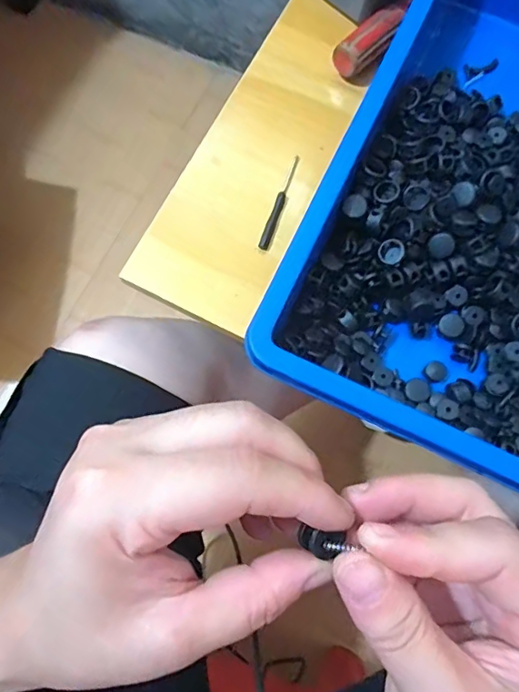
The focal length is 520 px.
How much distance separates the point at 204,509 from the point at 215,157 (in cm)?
32.3

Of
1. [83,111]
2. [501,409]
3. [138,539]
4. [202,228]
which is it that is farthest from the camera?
[83,111]

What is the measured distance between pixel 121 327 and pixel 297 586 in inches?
11.91

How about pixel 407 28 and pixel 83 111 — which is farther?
pixel 83 111

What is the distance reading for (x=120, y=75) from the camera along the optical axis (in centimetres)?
101.1

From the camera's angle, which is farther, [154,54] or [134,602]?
[154,54]

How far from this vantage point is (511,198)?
34.3 centimetres

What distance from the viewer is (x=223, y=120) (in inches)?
15.94

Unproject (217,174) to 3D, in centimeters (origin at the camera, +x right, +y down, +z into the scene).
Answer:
(-3.2, -13.1, 39.9)

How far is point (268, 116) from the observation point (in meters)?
0.422

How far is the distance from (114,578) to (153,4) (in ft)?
3.599

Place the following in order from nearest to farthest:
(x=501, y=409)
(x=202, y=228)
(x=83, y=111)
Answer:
(x=501, y=409) < (x=202, y=228) < (x=83, y=111)

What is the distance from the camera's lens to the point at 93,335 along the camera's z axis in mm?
403

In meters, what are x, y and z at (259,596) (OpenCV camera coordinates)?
(0.000, 0.075, 0.154)

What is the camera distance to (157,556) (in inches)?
5.74

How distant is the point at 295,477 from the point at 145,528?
4.4 centimetres

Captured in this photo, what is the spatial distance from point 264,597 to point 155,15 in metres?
1.110

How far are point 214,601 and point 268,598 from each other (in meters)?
0.017

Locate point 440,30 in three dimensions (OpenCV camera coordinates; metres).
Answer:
(0.142, -0.247, 0.415)

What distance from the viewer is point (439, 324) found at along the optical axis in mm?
344

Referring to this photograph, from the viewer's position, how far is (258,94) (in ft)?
1.376

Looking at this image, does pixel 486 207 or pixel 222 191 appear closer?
pixel 486 207

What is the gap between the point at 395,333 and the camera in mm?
351
